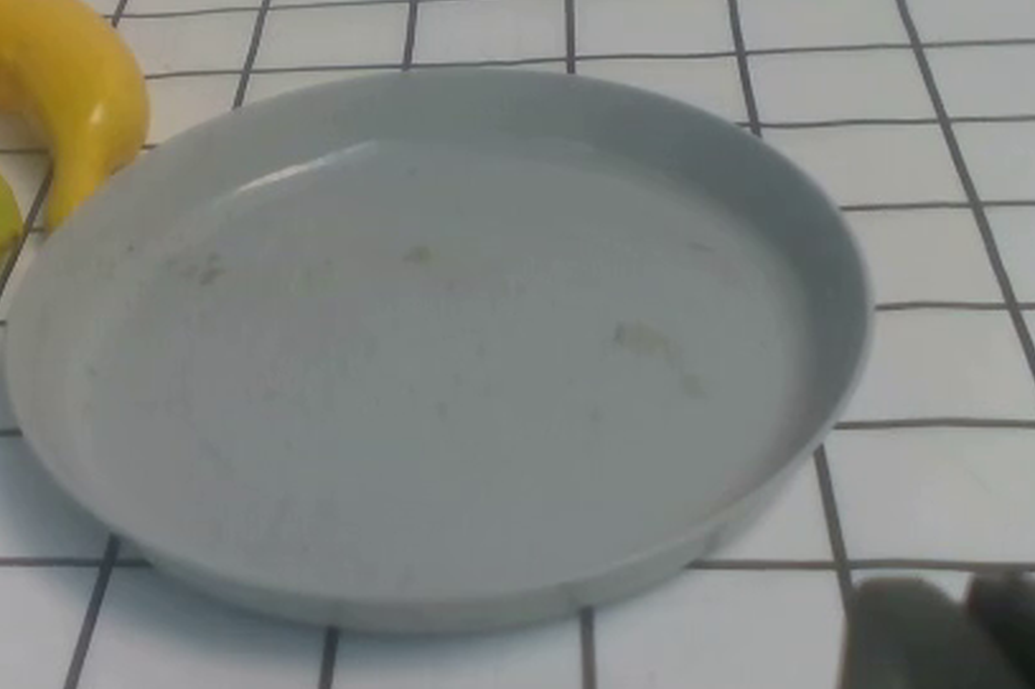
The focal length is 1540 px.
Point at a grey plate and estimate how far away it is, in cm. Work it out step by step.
Location: (410, 352)
Edge pixels: (8, 350), (865, 350)
Span in pixels = 865 - 8 = 857 px
Real span ≈ 18.4 cm
Depth = focal length × real span / span in pixels = 1540 × 18.4 / 857 = 33.1 cm
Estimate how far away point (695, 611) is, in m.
0.29
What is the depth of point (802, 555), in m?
0.30
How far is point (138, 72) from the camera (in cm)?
42.7
